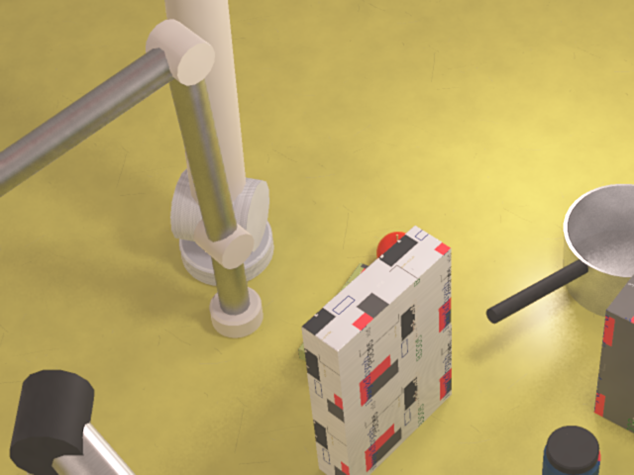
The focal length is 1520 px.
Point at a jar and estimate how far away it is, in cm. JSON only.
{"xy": [572, 452], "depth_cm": 179.2}
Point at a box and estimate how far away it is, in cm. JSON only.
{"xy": [380, 355], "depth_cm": 179.7}
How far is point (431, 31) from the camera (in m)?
2.50
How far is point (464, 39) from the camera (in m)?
2.48
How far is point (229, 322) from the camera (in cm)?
208.4
